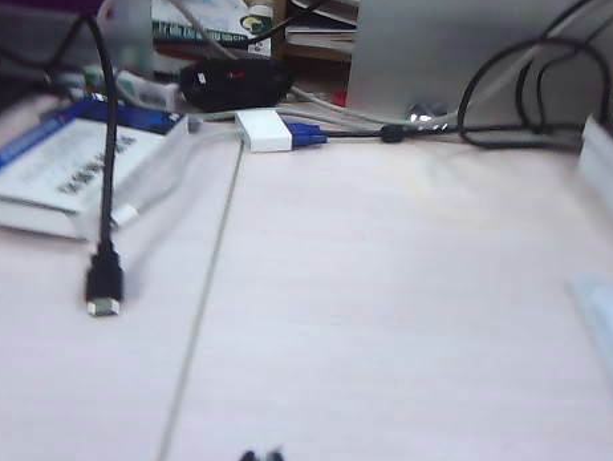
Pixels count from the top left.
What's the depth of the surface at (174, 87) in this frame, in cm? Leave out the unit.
58.3

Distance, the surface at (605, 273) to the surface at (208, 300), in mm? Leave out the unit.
283

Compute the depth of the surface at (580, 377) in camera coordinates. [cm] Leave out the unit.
33.4

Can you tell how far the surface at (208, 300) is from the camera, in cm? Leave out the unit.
35.8

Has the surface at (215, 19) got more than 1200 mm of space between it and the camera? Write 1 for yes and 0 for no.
0

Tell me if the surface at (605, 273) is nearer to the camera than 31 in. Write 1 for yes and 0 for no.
1

